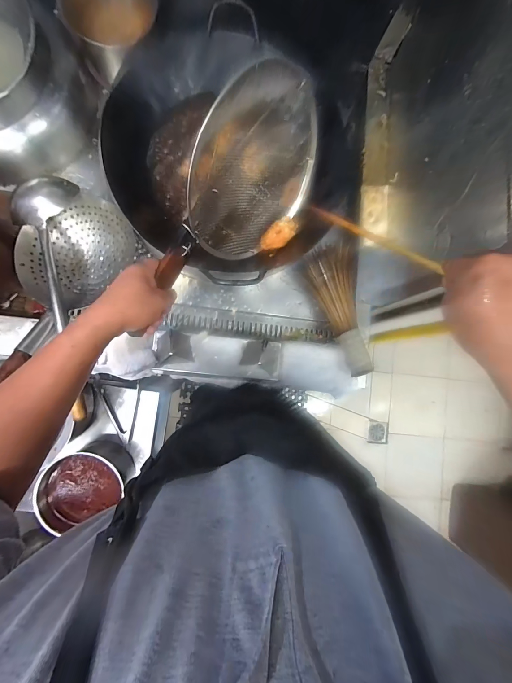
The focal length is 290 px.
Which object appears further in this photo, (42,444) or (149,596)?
(42,444)

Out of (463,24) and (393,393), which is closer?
(463,24)

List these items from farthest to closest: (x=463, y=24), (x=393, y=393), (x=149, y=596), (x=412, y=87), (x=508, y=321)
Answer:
(x=393, y=393) > (x=412, y=87) > (x=463, y=24) > (x=508, y=321) > (x=149, y=596)

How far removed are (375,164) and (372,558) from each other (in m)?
0.743

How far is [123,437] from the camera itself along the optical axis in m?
0.819

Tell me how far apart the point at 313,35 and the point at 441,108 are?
0.255 m

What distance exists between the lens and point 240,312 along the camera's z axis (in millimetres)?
693

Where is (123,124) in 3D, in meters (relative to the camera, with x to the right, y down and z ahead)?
(-0.227, -0.372, 0.504)

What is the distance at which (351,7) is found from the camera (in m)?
0.480

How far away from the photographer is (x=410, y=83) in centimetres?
58.3

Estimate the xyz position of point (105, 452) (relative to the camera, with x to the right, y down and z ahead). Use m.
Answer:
(-0.423, 0.311, 0.825)

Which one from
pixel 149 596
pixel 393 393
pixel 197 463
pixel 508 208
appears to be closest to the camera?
pixel 149 596

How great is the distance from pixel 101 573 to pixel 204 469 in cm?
11.7

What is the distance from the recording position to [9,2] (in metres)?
0.509

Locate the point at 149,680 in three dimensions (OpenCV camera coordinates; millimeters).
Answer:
(-50, 159, 138)

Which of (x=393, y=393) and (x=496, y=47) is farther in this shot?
(x=393, y=393)

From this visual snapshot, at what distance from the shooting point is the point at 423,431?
153.8 centimetres

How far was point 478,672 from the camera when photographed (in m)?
0.146

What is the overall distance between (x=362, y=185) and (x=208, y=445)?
642 millimetres

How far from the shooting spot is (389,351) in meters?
1.490

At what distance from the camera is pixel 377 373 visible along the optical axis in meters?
1.575

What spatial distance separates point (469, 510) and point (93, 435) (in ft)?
3.395

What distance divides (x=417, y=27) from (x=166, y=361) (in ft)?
2.621
